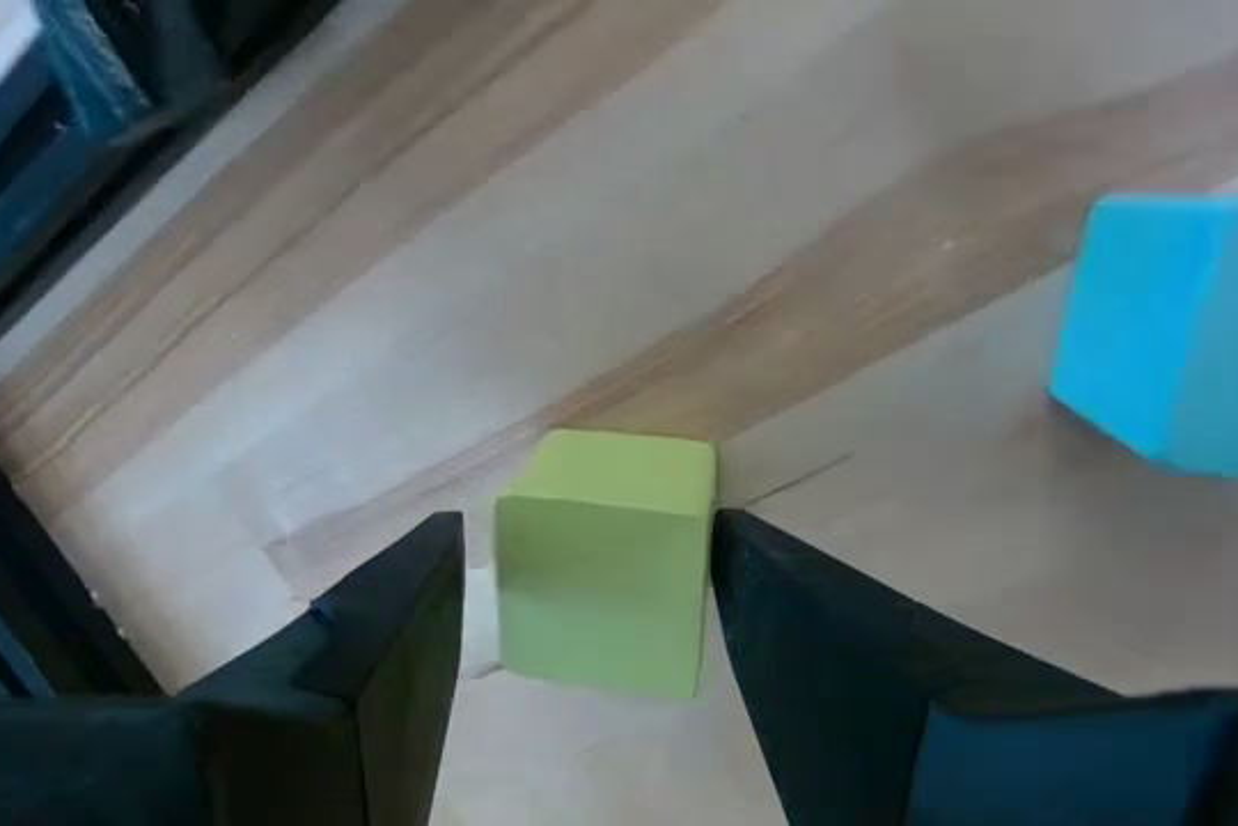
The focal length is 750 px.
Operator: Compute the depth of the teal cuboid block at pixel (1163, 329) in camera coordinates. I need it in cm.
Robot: 8.1 cm
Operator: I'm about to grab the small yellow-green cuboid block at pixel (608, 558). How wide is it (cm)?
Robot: 3.1 cm
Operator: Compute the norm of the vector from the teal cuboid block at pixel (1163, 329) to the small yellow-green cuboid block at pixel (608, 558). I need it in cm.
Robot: 6.9 cm
